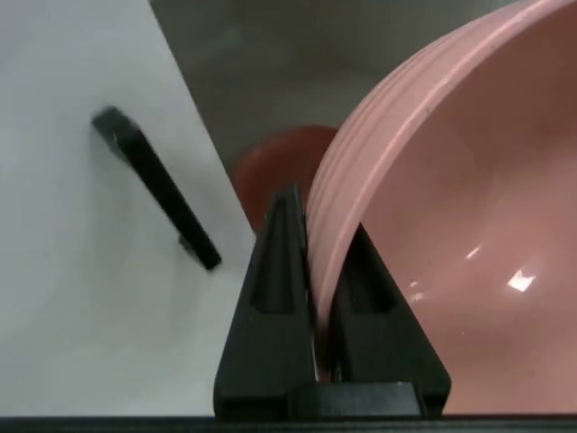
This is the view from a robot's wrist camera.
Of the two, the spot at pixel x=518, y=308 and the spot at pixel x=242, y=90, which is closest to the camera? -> The spot at pixel x=518, y=308
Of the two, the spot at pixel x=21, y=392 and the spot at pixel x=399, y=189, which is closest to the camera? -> The spot at pixel x=399, y=189
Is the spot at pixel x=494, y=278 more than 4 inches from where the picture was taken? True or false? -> True
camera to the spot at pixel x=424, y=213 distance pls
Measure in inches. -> Approx. 6.2 inches
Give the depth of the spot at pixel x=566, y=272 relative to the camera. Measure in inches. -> Approx. 6.5 inches
